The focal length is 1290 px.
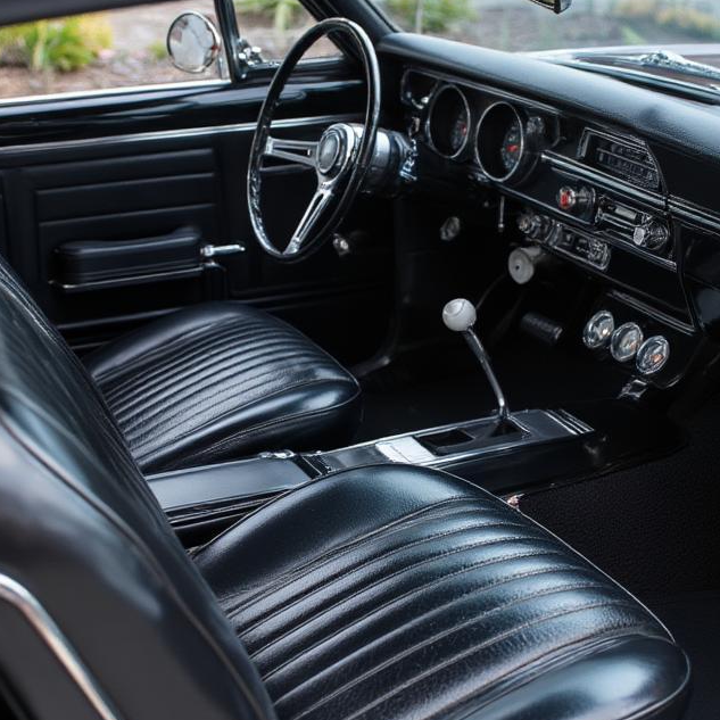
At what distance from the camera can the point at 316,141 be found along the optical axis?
3013mm

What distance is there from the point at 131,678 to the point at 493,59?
214cm

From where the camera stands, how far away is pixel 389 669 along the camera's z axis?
4.85 ft

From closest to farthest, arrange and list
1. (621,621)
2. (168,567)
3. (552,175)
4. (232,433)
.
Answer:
(168,567), (621,621), (232,433), (552,175)

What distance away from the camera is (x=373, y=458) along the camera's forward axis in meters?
2.34

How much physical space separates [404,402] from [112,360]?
3.02 ft

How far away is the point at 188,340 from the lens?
2.58 metres

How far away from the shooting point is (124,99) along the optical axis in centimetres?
305

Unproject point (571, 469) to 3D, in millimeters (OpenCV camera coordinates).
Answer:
(406, 210, 2472)

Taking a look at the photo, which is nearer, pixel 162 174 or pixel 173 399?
pixel 173 399

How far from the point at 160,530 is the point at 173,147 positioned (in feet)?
6.61

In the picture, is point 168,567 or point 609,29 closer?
point 168,567

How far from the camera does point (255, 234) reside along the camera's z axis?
3.11 m

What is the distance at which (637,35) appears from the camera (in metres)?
3.03

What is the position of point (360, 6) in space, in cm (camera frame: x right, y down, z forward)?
(0, -90, 334)

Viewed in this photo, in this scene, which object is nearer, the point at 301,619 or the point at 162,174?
the point at 301,619

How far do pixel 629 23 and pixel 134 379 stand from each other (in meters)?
1.55

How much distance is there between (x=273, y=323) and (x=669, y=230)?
806 millimetres

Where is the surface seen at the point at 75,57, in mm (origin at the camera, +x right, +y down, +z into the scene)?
(-857, -910, 3948)

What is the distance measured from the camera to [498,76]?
9.30ft

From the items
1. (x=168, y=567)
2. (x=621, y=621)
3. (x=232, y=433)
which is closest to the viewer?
(x=168, y=567)

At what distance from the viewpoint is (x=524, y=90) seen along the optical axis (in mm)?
2743

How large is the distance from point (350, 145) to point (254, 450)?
70cm
